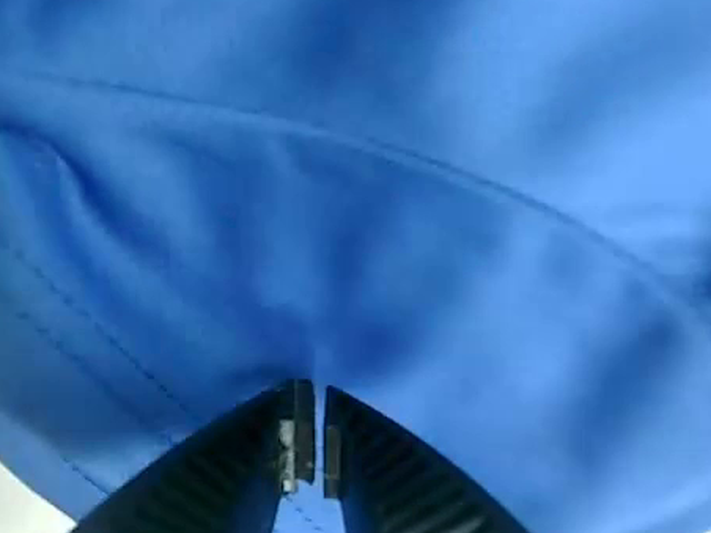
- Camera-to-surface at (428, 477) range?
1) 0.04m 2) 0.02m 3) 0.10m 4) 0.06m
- 3)
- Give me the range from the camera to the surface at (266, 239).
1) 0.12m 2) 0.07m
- 1)
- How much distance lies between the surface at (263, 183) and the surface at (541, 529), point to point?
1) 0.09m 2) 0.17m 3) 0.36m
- 1)
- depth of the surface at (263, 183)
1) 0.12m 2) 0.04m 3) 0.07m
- 1)
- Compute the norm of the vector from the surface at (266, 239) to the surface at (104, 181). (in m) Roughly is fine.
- 0.03m.
